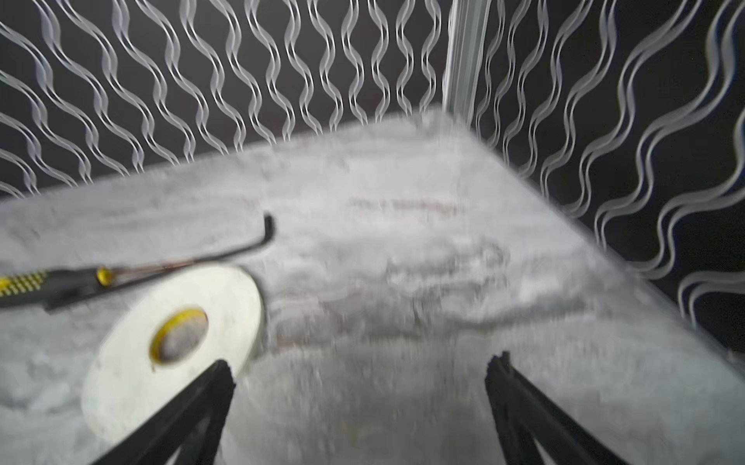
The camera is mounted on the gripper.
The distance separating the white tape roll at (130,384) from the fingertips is 0.176 metres.
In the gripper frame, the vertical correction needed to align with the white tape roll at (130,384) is 0.078 metres down.
